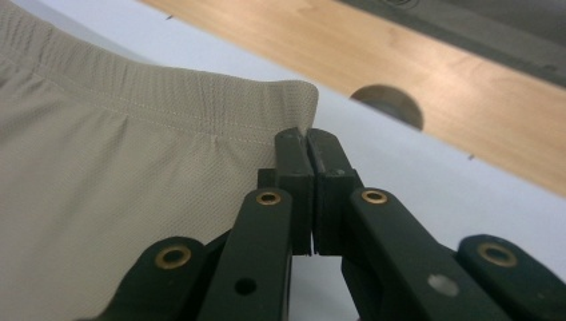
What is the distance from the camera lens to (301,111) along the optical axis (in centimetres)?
14.1

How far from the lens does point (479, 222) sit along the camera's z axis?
13.3 centimetres

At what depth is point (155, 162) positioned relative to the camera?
147 mm

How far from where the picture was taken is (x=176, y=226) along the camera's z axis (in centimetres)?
12.7

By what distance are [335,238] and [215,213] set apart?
64 millimetres

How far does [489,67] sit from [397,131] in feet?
0.379

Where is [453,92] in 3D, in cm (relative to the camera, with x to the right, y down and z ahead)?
(11.6, -4.6, 19.5)

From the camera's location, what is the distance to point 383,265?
2.37 inches

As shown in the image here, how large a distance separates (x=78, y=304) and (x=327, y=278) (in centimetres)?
9.9

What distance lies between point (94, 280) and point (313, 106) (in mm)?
121

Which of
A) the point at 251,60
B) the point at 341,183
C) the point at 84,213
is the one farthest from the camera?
the point at 251,60

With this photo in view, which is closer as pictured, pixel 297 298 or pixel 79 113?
pixel 297 298

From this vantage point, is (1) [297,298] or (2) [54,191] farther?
(2) [54,191]

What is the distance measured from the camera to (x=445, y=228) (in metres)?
0.132

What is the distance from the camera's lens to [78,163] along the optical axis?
0.478 feet

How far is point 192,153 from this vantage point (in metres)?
0.150

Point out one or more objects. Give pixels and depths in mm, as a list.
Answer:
- trousers (100, 166): 146 mm

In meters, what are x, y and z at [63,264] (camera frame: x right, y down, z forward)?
(-0.092, 0.043, 0.121)
